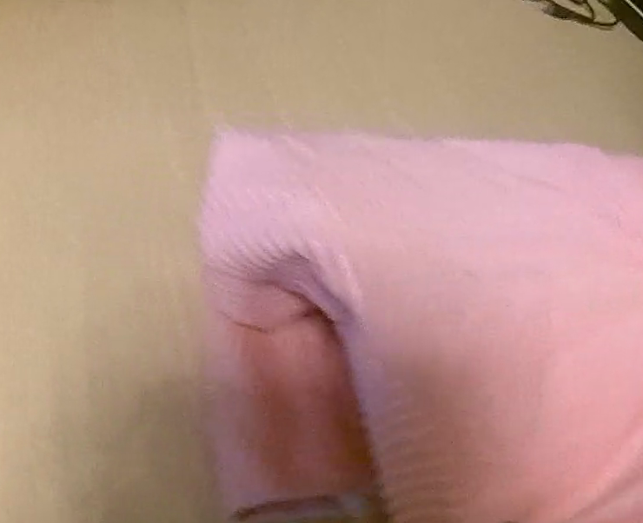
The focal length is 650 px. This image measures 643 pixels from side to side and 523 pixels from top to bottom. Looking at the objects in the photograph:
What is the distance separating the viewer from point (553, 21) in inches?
17.99

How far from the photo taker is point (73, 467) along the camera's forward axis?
0.480 feet

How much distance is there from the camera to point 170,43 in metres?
0.284

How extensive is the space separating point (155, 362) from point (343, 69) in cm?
17.9

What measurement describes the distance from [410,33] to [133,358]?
252 millimetres

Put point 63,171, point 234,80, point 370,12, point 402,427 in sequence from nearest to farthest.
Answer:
point 402,427 < point 63,171 < point 234,80 < point 370,12

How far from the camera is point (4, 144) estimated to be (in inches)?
8.59

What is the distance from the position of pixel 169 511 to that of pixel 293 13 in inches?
10.49

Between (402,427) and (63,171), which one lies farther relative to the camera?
(63,171)

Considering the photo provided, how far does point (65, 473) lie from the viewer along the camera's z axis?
0.474 feet

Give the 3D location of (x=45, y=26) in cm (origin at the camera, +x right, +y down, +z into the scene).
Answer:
(-13.2, -11.5, 27.7)

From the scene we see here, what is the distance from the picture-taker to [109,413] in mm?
159

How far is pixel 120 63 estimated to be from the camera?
0.265 m

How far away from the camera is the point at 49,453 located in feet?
0.483

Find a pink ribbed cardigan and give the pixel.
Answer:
(513,333)

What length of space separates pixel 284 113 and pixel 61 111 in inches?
3.51

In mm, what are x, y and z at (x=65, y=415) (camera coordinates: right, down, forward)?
(-66, 36, 155)
